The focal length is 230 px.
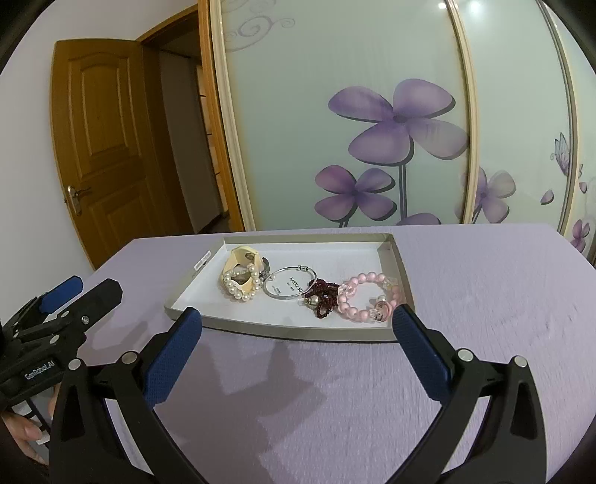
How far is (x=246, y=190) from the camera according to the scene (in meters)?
0.776

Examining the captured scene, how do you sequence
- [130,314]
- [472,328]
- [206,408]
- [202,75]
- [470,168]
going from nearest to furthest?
[206,408], [472,328], [130,314], [470,168], [202,75]

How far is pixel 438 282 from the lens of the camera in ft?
0.868

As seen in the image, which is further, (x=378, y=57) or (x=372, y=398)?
(x=378, y=57)

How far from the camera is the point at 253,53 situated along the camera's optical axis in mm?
543

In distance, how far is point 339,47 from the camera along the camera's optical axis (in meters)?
0.500

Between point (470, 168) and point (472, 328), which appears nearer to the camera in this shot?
point (472, 328)

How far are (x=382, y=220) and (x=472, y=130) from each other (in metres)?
0.473

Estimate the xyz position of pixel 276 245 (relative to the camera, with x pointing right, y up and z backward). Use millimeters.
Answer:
(-35, -7, -390)

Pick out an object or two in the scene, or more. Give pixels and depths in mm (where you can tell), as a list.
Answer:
- dark red bead bracelet (322, 296)
- shallow grey-rimmed white tray (283, 330): 214 mm
- purple-covered table (484, 298): 216 mm
- tag (291, 287): 303 mm
- pearl bracelet (240, 293)
- pink bead bracelet (367, 298)

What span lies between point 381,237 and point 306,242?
0.407ft

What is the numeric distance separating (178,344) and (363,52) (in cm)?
78.3

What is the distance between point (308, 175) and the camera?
2.394 feet

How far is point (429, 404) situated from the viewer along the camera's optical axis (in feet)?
0.435

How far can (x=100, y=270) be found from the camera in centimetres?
41.4

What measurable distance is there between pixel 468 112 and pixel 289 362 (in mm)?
851

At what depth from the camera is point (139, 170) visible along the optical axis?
1.269 meters

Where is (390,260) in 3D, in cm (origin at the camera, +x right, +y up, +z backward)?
(13.5, -2.7, -31.3)
